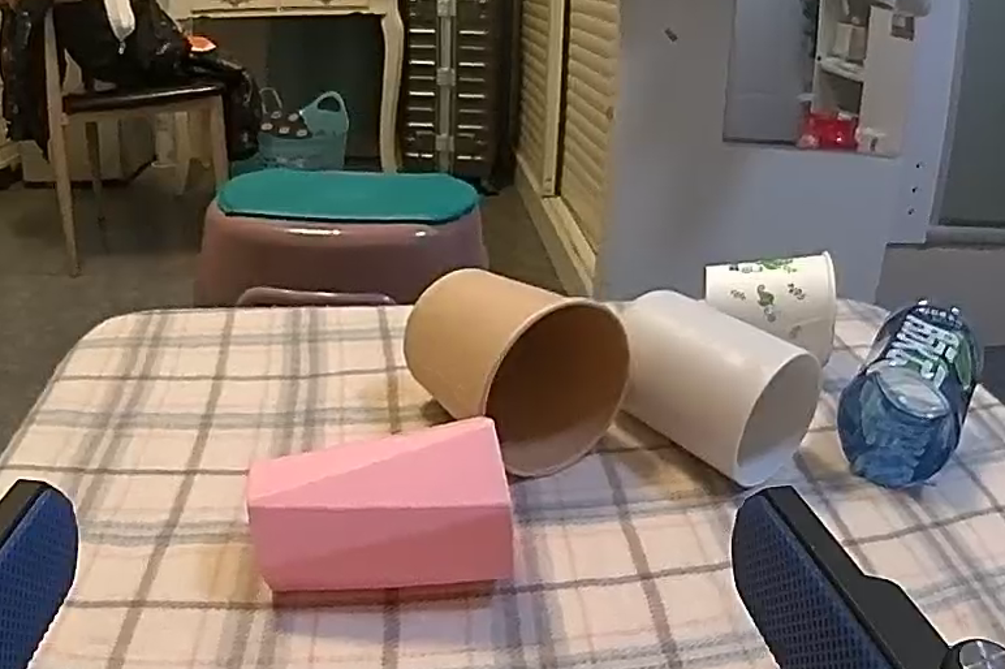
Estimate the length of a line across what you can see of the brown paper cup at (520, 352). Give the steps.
Physical span ≈ 11.3 cm
Edge pixels: (444, 276), (601, 433)
Apparent span = √((601 − 444)² + (433 − 276)²) = 222 px
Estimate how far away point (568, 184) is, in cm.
204.5
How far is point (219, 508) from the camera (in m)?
0.34
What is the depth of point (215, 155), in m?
1.85
